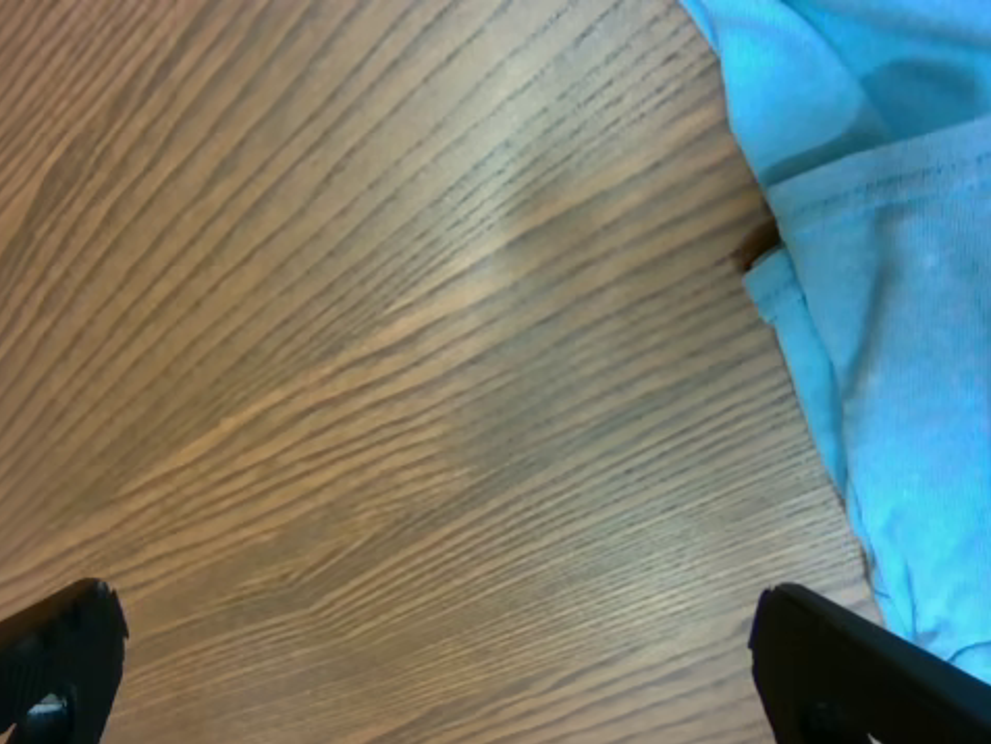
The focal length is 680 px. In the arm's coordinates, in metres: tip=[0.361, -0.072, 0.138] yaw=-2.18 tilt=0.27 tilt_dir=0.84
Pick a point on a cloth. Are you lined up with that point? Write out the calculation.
Cloth: at (921, 104)
Where the gripper would land: (555, 313)
Gap right in the picture ≈ 0.090 m
Gap up in the picture ≈ 0.067 m
Picture right, in the arm's axes = (cos(yaw), sin(yaw)) = (cos(-2.18), sin(-2.18)) = (-0.572, -0.820)
Picture up, in the arm's axes = (-sin(yaw), cos(yaw)) = (0.820, -0.572)
Move = gap right × picture right + gap up × picture up = 0.090 × (-0.572, -0.820) + 0.067 × (0.820, -0.572) = (0.003, -0.112) m
Goal = tip + move = (0.361, -0.072) + (0.003, -0.112) = (0.364, -0.184) m
Length of the move = √(0.003² + (-0.112)²) = 0.112 m
Lined up (within 0.02 m)? 0.112 ≥ 0.02, so no
